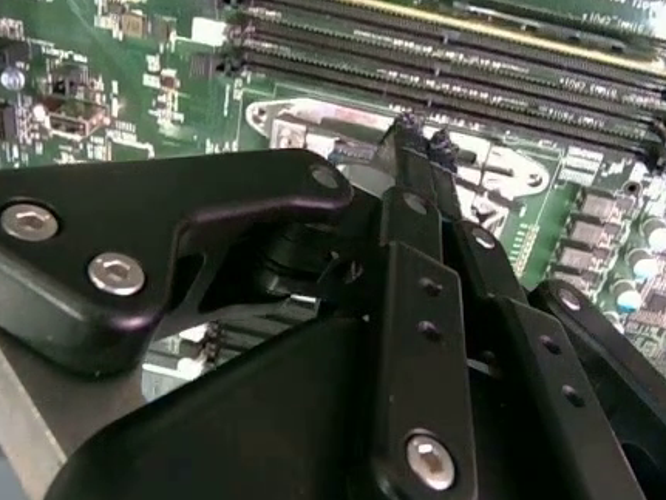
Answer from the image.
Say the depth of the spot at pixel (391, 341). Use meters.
Roughly 0.077 m.
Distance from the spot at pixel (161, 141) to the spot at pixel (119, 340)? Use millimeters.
Roughly 158 mm.
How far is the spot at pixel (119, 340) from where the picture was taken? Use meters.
Roughly 0.070 m.
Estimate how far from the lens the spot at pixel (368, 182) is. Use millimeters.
Roughly 129 mm.
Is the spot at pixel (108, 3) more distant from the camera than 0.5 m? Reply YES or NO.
NO.
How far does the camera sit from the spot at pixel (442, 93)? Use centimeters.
Roughly 18.9 cm.
